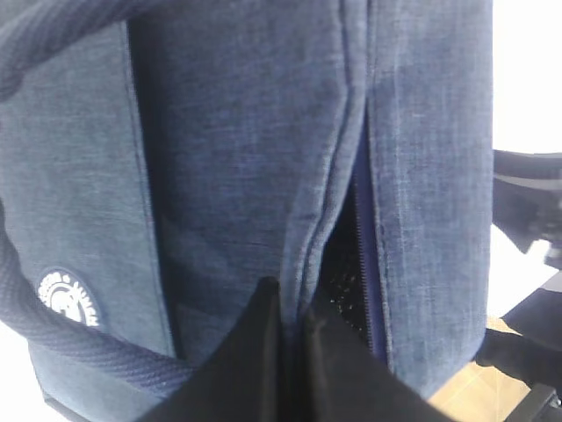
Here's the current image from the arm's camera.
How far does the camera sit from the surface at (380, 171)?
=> About 9.8 cm.
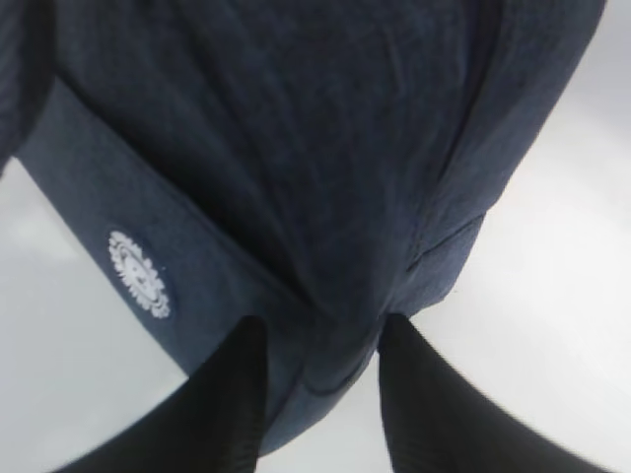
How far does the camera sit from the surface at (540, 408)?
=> About 25.4 cm.
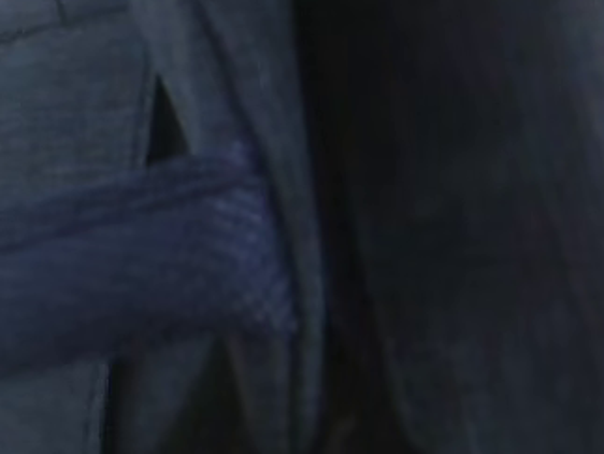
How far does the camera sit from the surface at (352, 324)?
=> About 11.1 cm.
